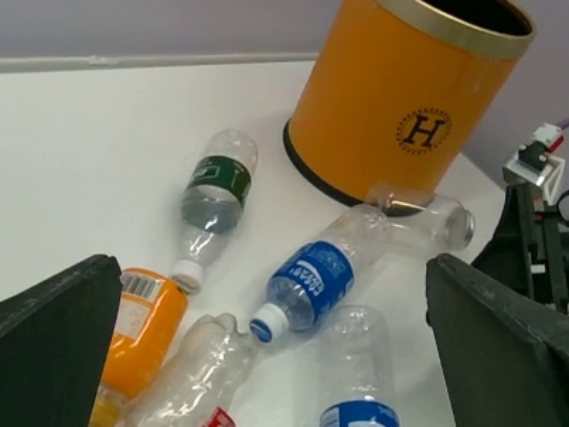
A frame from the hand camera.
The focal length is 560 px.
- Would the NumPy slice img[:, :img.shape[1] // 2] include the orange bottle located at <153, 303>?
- yes
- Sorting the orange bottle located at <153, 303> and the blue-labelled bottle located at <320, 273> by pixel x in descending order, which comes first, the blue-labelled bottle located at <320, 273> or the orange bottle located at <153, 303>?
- the blue-labelled bottle
